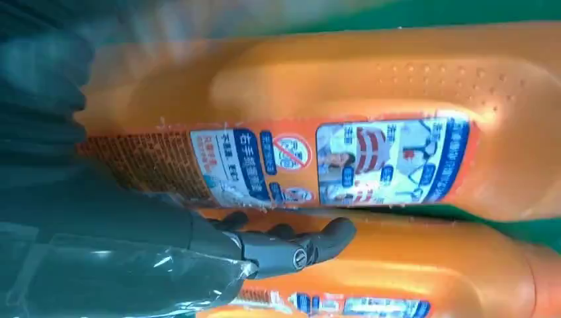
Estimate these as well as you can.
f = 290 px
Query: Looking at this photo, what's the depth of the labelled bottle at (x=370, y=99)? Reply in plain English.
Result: It's 10.2cm away.
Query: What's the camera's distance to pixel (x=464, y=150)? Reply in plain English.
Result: Roughly 10.7cm from the viewpoint.
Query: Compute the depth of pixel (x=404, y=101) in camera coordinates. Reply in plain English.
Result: Roughly 10.1cm.
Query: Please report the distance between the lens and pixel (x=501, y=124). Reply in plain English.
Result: Approximately 10.1cm.
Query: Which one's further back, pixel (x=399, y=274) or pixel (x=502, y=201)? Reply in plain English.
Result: I'd go with pixel (x=399, y=274).
